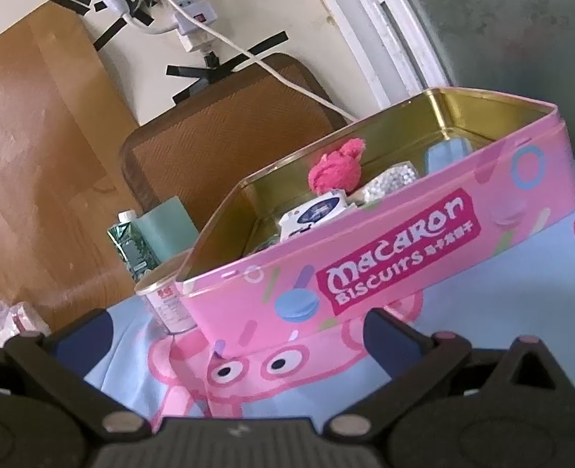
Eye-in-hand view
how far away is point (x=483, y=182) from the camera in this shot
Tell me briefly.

About 8.0 inches from the camera.

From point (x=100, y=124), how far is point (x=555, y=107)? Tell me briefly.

Just about 23.6 inches.

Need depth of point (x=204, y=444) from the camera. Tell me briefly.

It's about 2.0 inches away.

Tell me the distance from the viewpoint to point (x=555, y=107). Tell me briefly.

7.6 inches or so.

